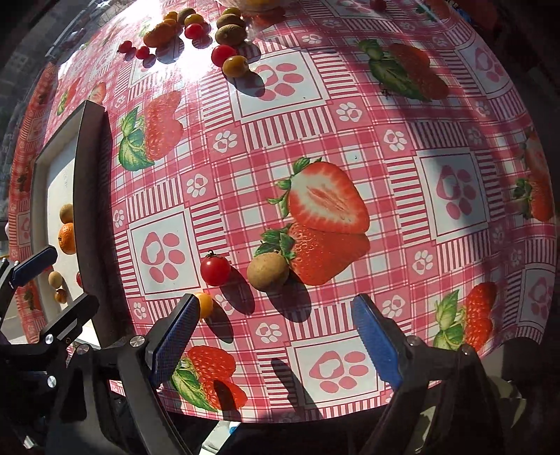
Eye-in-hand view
Query: Depth reading at the yellow cherry tomato @ <205, 304> (m)?
Result: 0.148
Query: For a 0.01 meters opening, is the red cherry tomato @ <215, 270> narrow enough? (yes/no)
Result: no
Query: I need the width of the brown round fruit. Report lengths in m.
Result: 0.028
